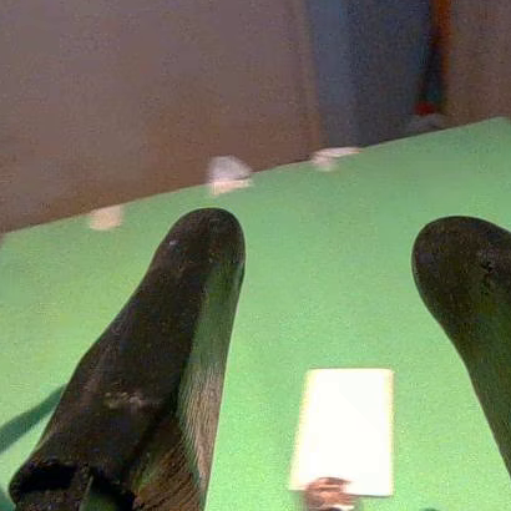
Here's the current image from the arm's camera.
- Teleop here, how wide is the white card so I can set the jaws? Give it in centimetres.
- 5.4cm
